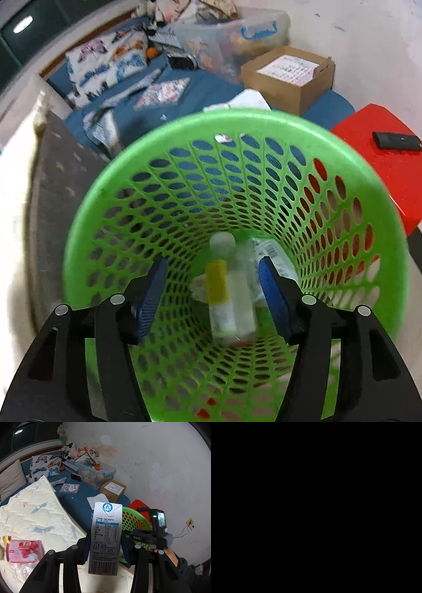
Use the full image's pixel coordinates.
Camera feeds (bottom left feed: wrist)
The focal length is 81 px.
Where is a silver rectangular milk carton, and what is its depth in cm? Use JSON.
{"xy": [105, 537], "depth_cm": 10.1}
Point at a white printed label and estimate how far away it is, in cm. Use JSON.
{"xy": [113, 489], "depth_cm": 88.7}
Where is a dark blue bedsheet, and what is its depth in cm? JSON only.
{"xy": [75, 502], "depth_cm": 73.1}
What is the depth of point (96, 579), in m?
0.158
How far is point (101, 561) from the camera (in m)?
0.090
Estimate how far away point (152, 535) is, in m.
0.187
